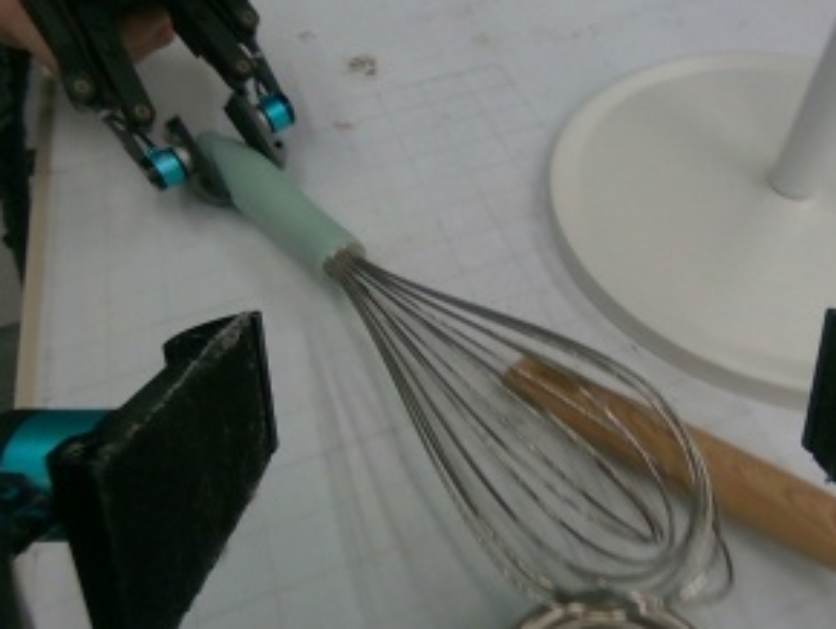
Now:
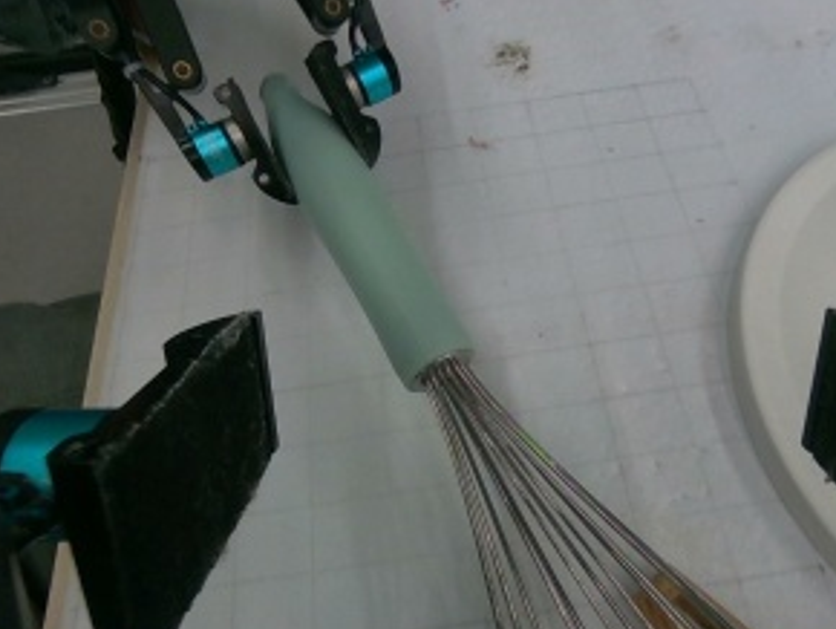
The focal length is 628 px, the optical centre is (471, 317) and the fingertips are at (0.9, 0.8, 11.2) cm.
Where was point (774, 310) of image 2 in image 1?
[575, 196]
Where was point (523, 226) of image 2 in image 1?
[385, 173]
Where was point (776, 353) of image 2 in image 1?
[582, 223]
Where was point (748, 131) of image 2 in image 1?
[546, 91]
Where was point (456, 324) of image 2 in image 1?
[344, 231]
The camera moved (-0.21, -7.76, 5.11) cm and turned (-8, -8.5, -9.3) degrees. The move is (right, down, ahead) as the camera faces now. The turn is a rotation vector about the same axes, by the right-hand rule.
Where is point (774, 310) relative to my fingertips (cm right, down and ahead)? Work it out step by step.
In image 1: (575, 196)
Lens distortion: small
With the camera's turn undone = (575, 196) rotated by (8, 8.5, 9.3) degrees = (707, 123)
Parallax in y = 123 - 310 = -187 px
Pixels from centre = 123 - 317 = -194 px
Depth = (focal length * move down - pixels from centre * move ahead) / parallax = (628 * (-7.76) - (-194) * 5.11) / (-187) = (-4873.28 - (-991.34)) / (-187) = -3881.94 / (-187) = 20.8 cm
Right of the camera = (x - centre x) * depth / focal length = (774 - 471) * 20.8 / 628 = 10.0 cm
Down from the camera = (y - centre y) * depth / focal length = (310 - 317) * 20.8 / 628 = -0.2 cm
From the fingertips = (right, down, depth) - fingertips = (10.0, -0.2, 20.8) - (0.9, 0.8, 11.2) = (9.1, -1.0, 9.6) cm
Would closing now pinch that exact spot? no
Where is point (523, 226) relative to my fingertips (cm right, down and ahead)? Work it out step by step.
In image 1: (385, 173)
Lens distortion: small
With the camera's turn undone = (385, 173) rotated by (8, 8.5, 9.3) degrees = (509, 74)
Parallax in y = 74 - 226 = -152 px
Pixels from centre = 74 - 317 = -243 px
Depth = (focal length * move down - pixels from centre * move ahead) / parallax = (628 * (-7.76) - (-243) * 5.11) / (-152) = (-4873.28 - (-1241.73)) / (-152) = -3631.55 / (-152) = 23.9 cm
Right of the camera = (x - centre x) * depth / focal length = (523 - 471) * 23.9 / 628 = 2.0 cm
Down from the camera = (y - centre y) * depth / focal length = (226 - 317) * 23.9 / 628 = -3.5 cm
From the fingertips = (right, down, depth) - fingertips = (2.0, -3.5, 23.9) - (0.9, 0.8, 11.2) = (1.1, -4.3, 12.7) cm
Would closing now pinch that exact spot? no
